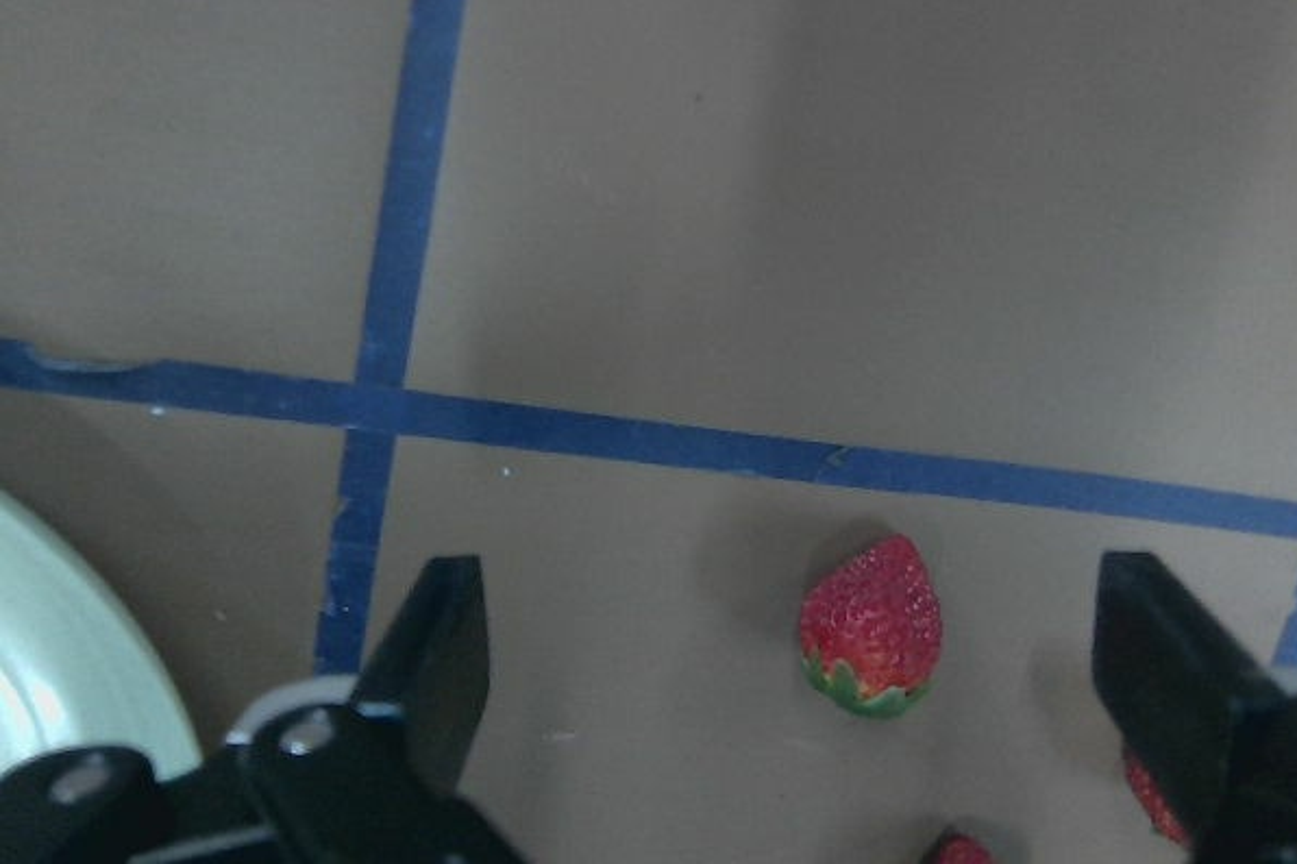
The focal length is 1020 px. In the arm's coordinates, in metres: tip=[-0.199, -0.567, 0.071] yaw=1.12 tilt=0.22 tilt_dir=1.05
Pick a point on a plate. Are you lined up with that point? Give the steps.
Plate: pixel (83, 680)
Where the gripper would land: (707, 448)
Error right in the picture ~ -0.125 m
Error up in the picture ~ -0.031 m
Picture right, in the arm's axes = (cos(yaw), sin(yaw)) = (cos(1.12), sin(1.12)) = (0.436, 0.900)
Picture up, in the arm's axes = (-sin(yaw), cos(yaw)) = (-0.900, 0.436)
Move = error right * picture right + error up * picture up = -0.125 * (0.436, 0.900) + (-0.031) * (-0.900, 0.436) = (-0.027, -0.126) m
New position = tip + move = (-0.199, -0.567) + (-0.027, -0.126) = (-0.226, -0.693) m
Distance to move = sqrt((-0.027)**2 + (-0.126)**2) = 0.129 m
Lined up (within 0.02 m)? 0.129 >= 0.02, so no
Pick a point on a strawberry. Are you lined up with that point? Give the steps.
Strawberry: pixel (867, 625)
Where the gripper would land: (707, 448)
Error right in the picture ~ 0.030 m
Error up in the picture ~ -0.033 m
Picture right, in the arm's axes = (cos(yaw), sin(yaw)) = (cos(1.12), sin(1.12)) = (0.436, 0.900)
Picture up, in the arm's axes = (-sin(yaw), cos(yaw)) = (-0.900, 0.436)
Move = error right * picture right + error up * picture up = 0.030 * (0.436, 0.900) + (-0.033) * (-0.900, 0.436) = (0.043, 0.013) m
New position = tip + move = (-0.199, -0.567) + (0.043, 0.013) = (-0.156, -0.554) m
Distance to move = sqrt(0.043**2 + 0.013**2) = 0.045 m
Lined up (within 0.02 m)? 0.045 >= 0.02, so no
